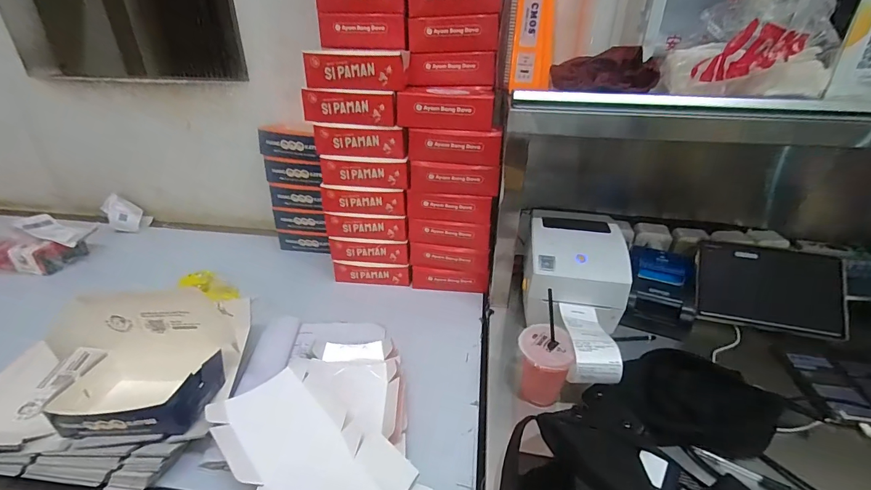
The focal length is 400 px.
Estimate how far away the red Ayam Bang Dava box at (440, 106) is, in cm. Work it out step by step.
Endpoints: (396, 109), (494, 109)
True span ≈ 18.9 cm
Span in the image = 494 − 396 = 98 px
Distance = focal length × true span / span in the image = 400 × 18.9 / 98 = 77.1 cm
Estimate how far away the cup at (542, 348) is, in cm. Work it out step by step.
Endpoints: (548, 289), (551, 405)
True span ≈ 18.0 cm
Span in the image = √((551 − 548)² + (405 − 289)²) = 116 px
Distance = focal length × true span / span in the image = 400 × 18.0 / 116 = 62.1 cm
